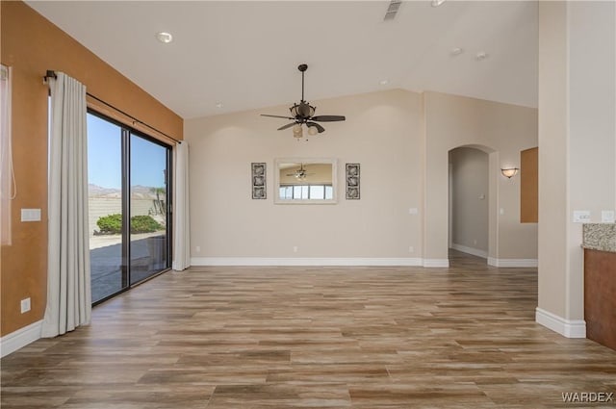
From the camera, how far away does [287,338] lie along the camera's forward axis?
277cm

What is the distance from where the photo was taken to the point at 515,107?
19.8ft

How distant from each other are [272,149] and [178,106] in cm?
205

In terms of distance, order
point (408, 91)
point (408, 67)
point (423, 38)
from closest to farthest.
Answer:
point (423, 38)
point (408, 67)
point (408, 91)

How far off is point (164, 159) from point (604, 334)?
691 cm

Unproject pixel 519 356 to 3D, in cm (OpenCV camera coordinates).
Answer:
(183, 132, 242)

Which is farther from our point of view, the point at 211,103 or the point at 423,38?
the point at 211,103

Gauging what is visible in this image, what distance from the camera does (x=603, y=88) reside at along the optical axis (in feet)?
9.01

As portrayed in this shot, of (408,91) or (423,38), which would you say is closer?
(423,38)

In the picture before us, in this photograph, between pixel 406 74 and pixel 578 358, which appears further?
pixel 406 74

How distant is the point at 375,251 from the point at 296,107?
366 centimetres

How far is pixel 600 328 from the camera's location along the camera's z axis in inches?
104

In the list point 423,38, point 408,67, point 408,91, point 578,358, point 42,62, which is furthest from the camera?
point 408,91

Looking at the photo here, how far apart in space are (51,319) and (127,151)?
2595mm

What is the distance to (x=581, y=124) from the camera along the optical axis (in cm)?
276

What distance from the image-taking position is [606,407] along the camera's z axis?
1828 mm

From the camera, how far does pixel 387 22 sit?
3.71m

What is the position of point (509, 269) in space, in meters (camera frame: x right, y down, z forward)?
(4.21, 1.37, 5.81)

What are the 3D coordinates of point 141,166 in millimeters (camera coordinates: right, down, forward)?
(-2927, -658, 4879)

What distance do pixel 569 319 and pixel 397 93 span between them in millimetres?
5025

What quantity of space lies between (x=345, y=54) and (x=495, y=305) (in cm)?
421

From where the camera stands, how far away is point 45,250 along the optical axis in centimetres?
285

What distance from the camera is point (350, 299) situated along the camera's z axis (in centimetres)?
394
